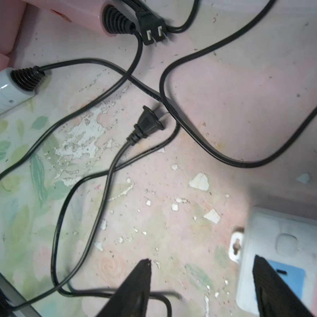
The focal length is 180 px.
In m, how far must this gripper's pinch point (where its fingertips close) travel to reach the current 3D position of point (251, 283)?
0.08

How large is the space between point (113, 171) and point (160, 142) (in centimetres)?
6.3

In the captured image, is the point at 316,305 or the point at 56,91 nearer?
the point at 316,305

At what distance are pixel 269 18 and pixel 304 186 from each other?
0.16 metres

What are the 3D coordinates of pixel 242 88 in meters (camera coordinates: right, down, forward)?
(0.086, -0.067, 0.169)

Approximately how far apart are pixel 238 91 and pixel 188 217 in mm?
133

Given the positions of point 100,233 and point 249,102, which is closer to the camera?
point 249,102

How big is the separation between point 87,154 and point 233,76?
0.19m

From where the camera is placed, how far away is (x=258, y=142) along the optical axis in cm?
16.0

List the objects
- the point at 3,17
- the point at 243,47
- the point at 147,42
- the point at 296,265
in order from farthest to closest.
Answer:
1. the point at 3,17
2. the point at 147,42
3. the point at 243,47
4. the point at 296,265

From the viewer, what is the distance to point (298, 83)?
148 millimetres

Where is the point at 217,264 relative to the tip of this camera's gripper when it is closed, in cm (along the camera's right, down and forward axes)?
(3.9, 4.8, 7.9)

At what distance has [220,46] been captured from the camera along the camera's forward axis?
0.592 feet

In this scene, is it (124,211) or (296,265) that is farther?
(124,211)

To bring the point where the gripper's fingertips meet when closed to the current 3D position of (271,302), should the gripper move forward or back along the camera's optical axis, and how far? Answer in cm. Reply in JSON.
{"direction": "back", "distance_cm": 3.0}

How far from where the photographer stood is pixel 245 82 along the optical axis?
16.9 centimetres

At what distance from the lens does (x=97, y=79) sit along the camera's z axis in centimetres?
24.2

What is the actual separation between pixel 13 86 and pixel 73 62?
0.07m

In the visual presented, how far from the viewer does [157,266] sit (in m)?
0.20

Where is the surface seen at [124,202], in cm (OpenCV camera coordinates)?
(-3.6, 4.8, 21.8)

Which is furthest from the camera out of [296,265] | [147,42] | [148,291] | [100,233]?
[100,233]

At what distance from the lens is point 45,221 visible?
0.26m

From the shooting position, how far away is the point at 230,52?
0.578ft

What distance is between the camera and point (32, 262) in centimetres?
27.0

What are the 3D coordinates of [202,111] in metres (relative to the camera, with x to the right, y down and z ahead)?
(0.048, -0.046, 0.185)

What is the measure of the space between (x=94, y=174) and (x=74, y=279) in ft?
0.41

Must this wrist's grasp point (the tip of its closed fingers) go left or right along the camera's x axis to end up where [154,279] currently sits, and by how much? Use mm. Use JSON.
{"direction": "left", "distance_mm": 24}
